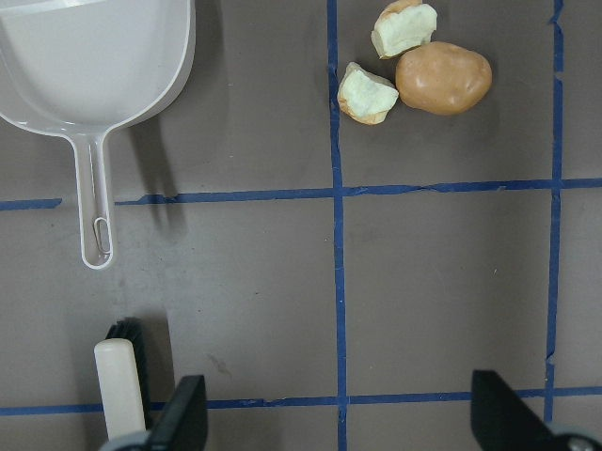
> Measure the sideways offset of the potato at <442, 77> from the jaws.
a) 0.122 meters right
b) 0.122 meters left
a
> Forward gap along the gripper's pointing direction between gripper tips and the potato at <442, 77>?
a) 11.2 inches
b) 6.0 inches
a
